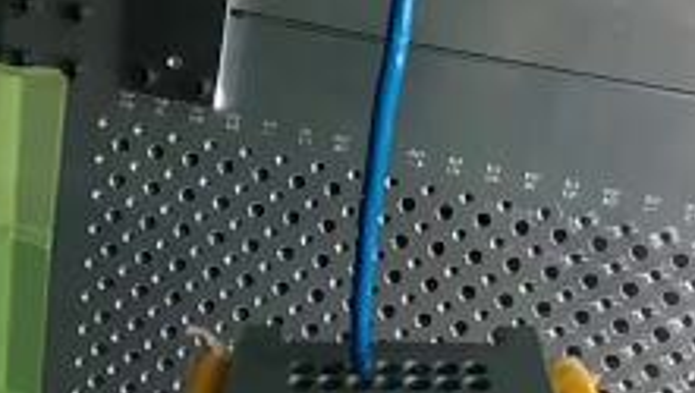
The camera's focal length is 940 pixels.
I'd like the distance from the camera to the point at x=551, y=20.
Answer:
46.1 centimeters
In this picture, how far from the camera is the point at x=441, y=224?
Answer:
49.0 centimeters
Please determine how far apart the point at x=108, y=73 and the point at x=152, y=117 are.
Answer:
3.3 centimeters
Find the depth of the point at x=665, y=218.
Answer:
46.6 centimeters
